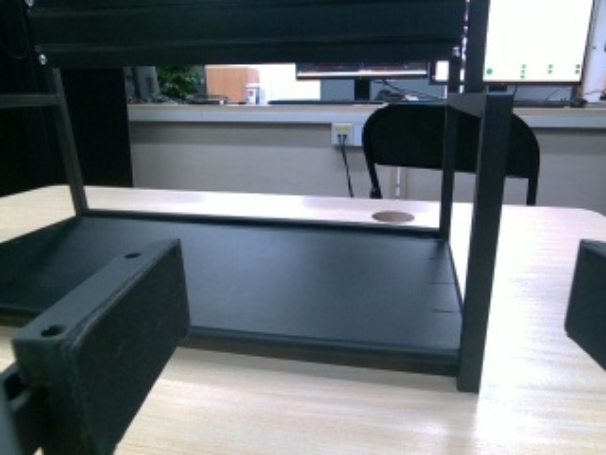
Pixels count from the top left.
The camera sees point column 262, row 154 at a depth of 1.71m.
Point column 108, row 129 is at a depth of 1.50m.
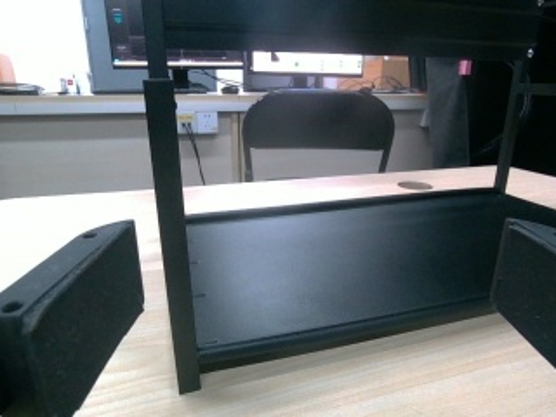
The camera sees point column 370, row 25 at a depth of 0.31m.
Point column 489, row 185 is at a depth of 0.68m.
